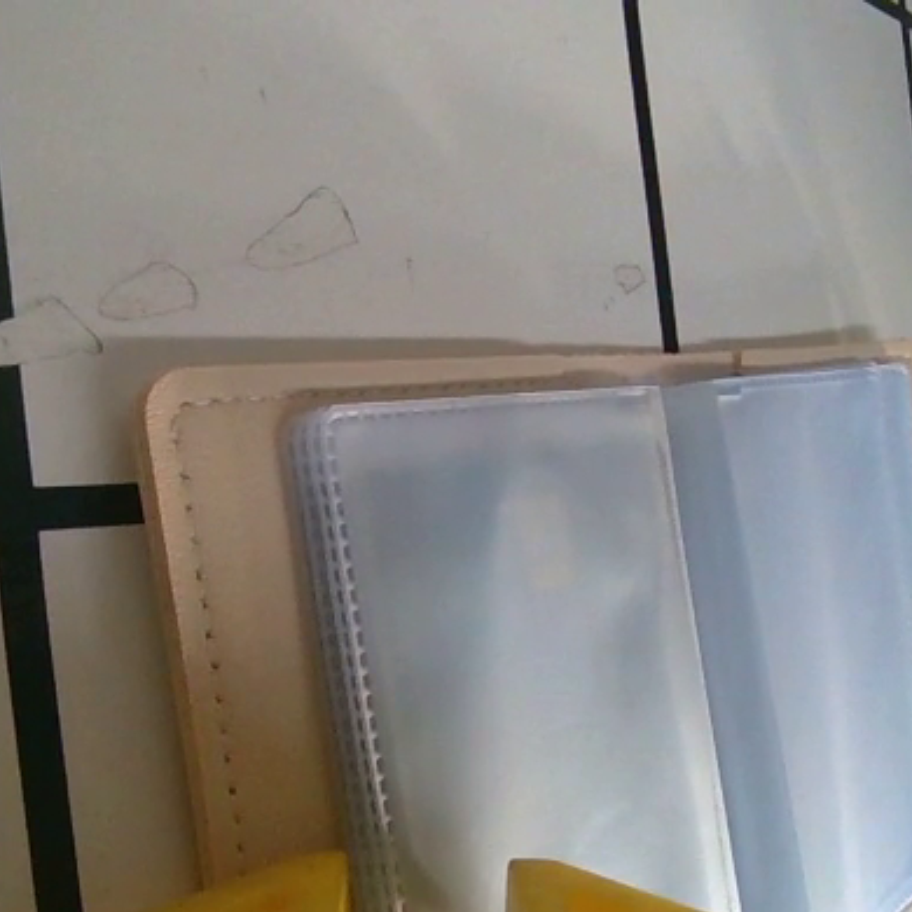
<question>is the sleeves at (599, 679) on the gripper's right side</question>
<answer>Yes.</answer>
<question>Does the TCP fall short of the sleeves at (599, 679) after 2.2 in along its heading?</question>
<answer>No.</answer>
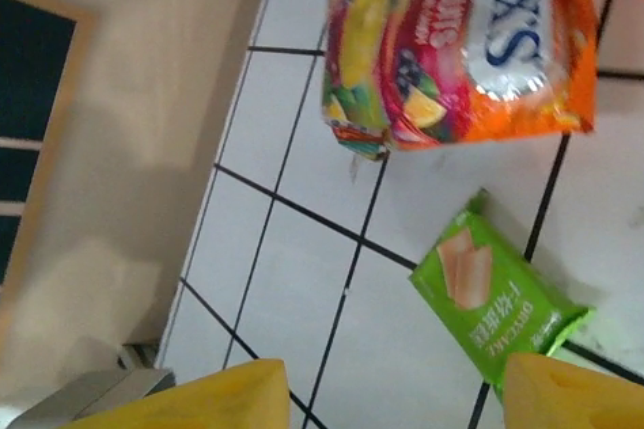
<question>is the green snack packet on the gripper's right side</question>
<answer>Yes.</answer>
<question>Does the TCP fall short of the green snack packet after 1.6 in along its heading?</question>
<answer>Yes.</answer>
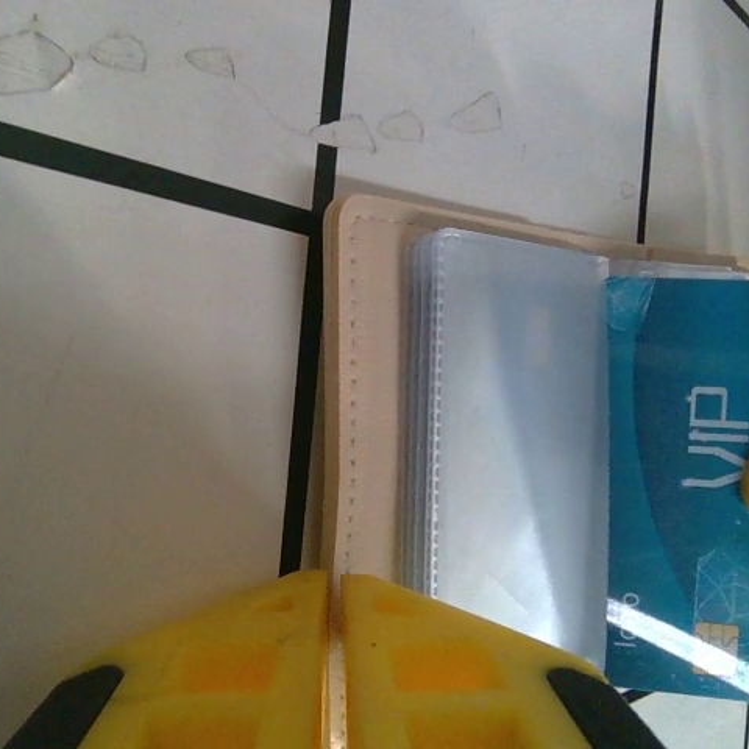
<question>is the blue card at (702, 501) on the gripper's right side</question>
<answer>Yes.</answer>
<question>Does the TCP fall short of the blue card at (702, 501) after 0.5 in along its heading?</question>
<answer>Yes.</answer>
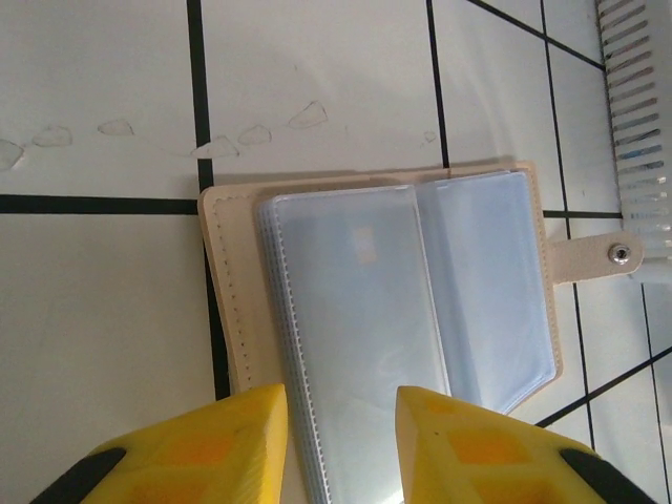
<question>Does the TCP fall short of the card holder at (368, 315) after 2 in along its heading?</question>
<answer>No.</answer>
